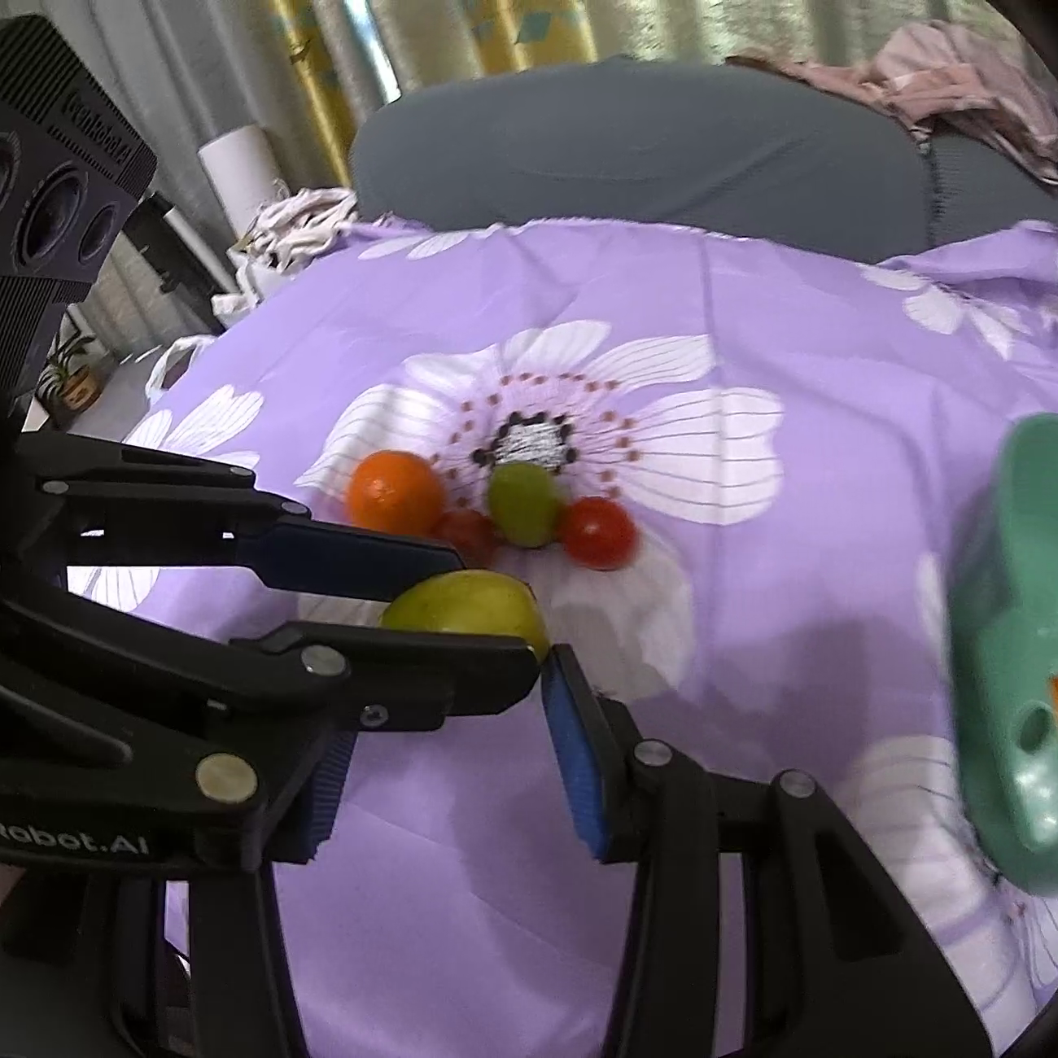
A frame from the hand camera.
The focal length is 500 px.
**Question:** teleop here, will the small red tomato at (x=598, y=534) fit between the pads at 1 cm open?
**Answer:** no

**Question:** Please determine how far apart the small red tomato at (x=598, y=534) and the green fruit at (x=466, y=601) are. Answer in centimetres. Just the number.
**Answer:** 9.6

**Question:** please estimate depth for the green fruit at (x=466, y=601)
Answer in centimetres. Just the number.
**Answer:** 10.7

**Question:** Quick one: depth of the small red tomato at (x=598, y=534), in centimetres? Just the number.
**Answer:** 18.6

